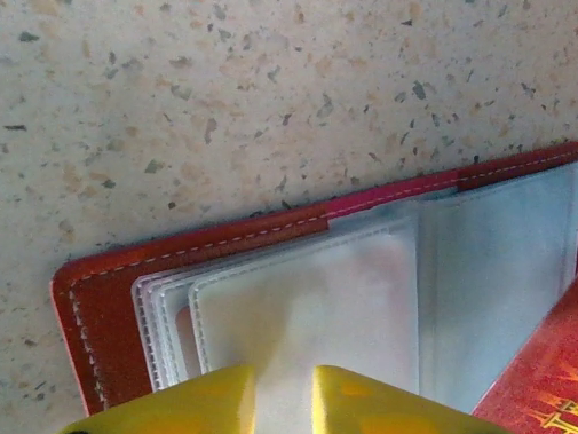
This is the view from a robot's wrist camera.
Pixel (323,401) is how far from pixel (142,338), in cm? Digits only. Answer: 3.8
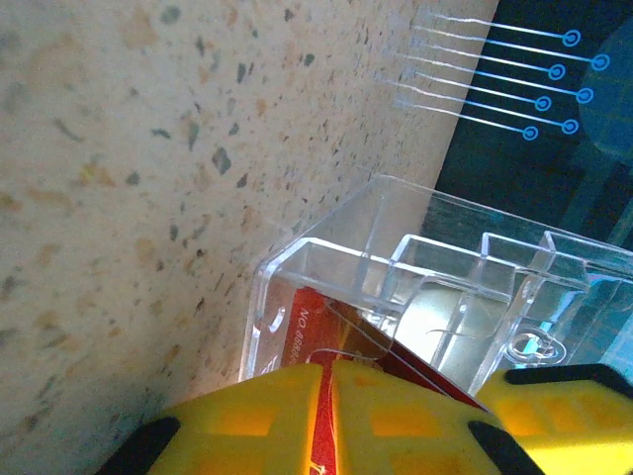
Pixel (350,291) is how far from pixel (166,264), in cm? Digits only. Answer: 4.5
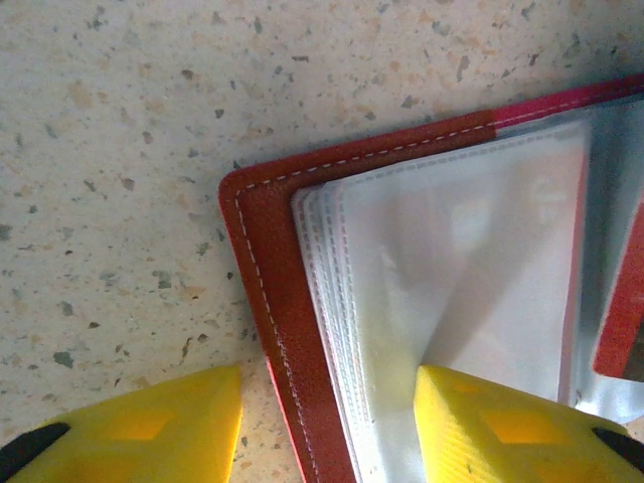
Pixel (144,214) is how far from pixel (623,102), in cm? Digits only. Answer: 10.8
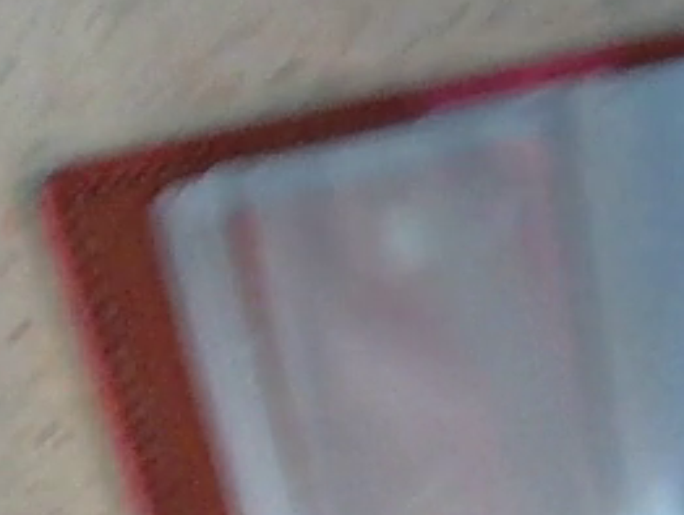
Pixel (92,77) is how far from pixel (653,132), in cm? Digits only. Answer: 10.2
